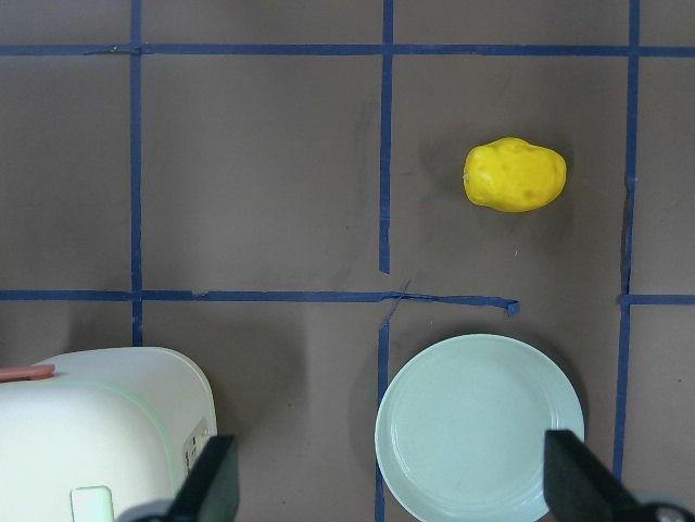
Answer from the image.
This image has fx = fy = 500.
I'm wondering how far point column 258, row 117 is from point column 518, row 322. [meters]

Approx. 0.326 meters

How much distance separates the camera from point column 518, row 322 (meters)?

Approx. 0.500 meters

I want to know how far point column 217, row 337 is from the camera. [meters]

Approx. 0.503 meters

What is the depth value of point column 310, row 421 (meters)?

Approx. 0.507 meters

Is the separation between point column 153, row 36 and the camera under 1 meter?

Yes

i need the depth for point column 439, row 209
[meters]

Approx. 0.494 meters

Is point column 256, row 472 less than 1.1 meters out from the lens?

Yes

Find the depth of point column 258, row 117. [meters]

Approx. 0.490 meters

